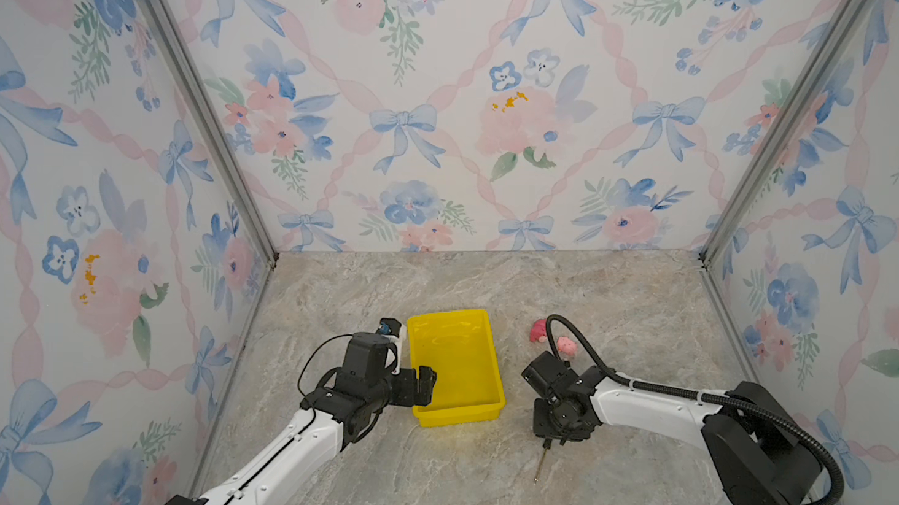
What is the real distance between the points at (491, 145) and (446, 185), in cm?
14.8
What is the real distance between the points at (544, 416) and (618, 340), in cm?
32.5
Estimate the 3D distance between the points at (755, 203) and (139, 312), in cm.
128.5
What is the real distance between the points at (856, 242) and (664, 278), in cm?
41.4
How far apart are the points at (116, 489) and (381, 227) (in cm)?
75.7
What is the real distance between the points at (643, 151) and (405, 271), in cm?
63.2
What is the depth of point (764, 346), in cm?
104.8
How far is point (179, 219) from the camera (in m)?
0.877
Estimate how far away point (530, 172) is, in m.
1.066
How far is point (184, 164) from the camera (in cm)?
89.6
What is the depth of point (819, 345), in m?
0.885
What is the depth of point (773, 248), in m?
1.014
